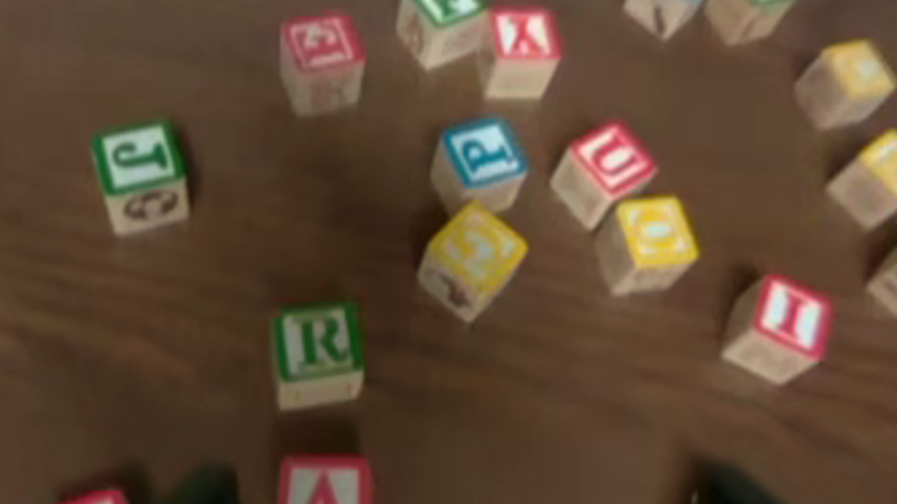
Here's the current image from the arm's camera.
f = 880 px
Suppose the picture is rotated 270 degrees clockwise. Is the block at 138,157 then in the top or bottom half? -> bottom
Assuming grippers parked at each side edge of the image and the closer one picks things up, will the right gripper pick up the block at 138,157? -> no
